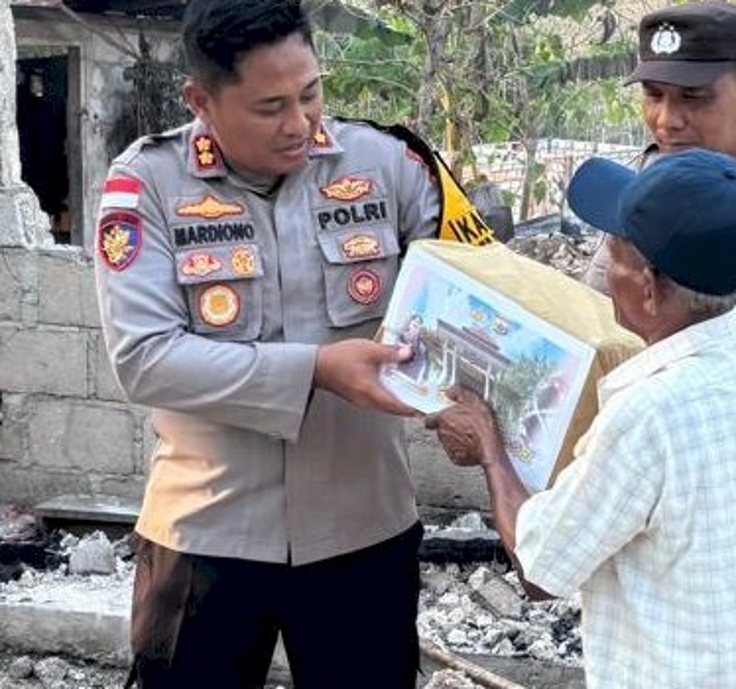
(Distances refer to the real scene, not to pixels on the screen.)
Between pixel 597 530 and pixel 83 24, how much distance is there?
407 inches

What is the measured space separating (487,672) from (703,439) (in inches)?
113

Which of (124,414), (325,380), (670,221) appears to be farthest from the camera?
(124,414)

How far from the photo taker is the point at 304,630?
2.54 meters

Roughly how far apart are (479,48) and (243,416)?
7.08 metres

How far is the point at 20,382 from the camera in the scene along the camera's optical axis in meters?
5.95

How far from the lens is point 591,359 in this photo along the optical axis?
2.05m

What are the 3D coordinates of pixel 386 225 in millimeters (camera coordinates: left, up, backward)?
(-33, 207, -2523)

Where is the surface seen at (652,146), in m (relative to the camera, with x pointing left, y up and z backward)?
(-0.56, 0.39, -2.84)

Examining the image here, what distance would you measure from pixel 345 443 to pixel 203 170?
521 millimetres

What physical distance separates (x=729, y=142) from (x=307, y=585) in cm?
108

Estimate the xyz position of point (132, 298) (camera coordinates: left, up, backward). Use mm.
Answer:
(378, 75, -2372)

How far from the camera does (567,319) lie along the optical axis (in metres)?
2.11

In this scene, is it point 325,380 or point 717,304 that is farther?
point 325,380

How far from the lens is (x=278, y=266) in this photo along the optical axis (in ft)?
8.06

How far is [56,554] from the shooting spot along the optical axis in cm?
559

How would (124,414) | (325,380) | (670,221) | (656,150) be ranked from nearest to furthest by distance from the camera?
(670,221), (325,380), (656,150), (124,414)

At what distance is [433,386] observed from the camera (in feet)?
7.29

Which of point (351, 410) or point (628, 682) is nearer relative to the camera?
point (628, 682)

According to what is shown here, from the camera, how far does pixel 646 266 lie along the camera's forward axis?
5.99 ft

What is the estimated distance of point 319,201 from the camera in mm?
2487

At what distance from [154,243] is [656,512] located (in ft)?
3.35

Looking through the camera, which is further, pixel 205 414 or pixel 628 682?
pixel 205 414
